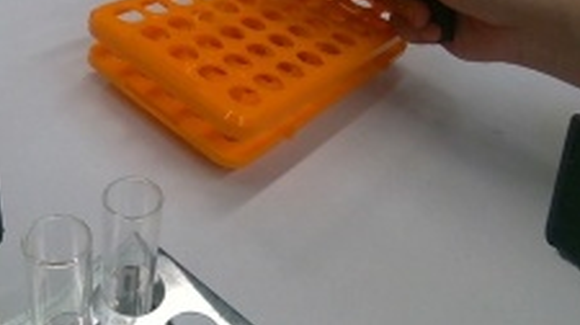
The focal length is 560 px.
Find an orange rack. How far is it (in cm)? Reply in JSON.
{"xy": [235, 60], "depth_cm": 32.6}
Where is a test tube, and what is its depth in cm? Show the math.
Pixel: (132, 194)
Edges: (107, 245), (159, 247)
Size in pixels = sqrt((159 - 107)**2 + (247 - 245)**2) = 52 px
Physical size ~ 1.4 cm
Depth = focal length * physical size / size in pixels = 560 * 1.4 / 52 = 15.1 cm
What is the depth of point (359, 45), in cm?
37.0
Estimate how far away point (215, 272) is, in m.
0.265
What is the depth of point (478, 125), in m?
0.419
